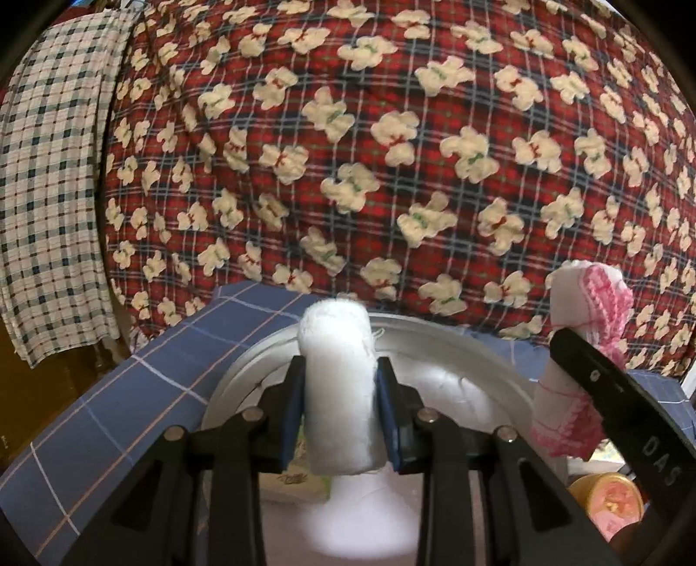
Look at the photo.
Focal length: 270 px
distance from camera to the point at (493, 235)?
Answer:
308 millimeters
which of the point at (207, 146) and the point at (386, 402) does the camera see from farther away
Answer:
the point at (207, 146)
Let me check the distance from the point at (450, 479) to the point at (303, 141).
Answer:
385 millimeters
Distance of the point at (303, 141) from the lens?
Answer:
322 millimeters
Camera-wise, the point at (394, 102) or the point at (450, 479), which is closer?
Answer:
the point at (450, 479)
